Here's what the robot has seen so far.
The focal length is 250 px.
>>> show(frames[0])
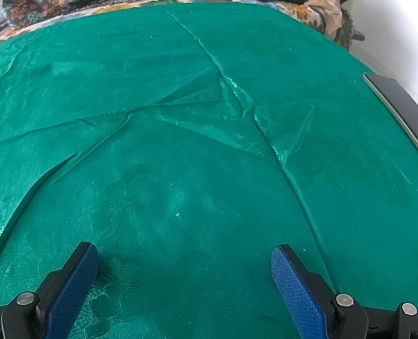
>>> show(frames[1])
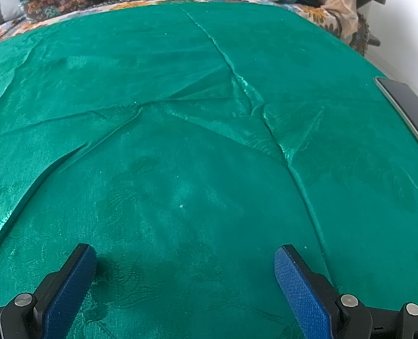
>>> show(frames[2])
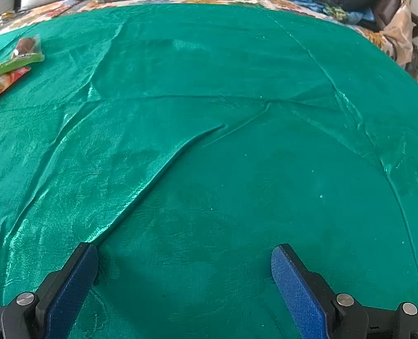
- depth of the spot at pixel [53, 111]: 0.185 meters
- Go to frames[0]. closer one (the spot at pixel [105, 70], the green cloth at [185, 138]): the green cloth at [185, 138]
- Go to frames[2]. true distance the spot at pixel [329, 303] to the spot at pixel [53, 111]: 0.230 meters
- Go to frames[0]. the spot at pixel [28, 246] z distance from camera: 0.109 meters
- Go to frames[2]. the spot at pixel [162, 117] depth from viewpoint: 0.182 meters
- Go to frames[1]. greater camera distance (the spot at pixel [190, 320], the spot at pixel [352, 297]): the spot at pixel [190, 320]
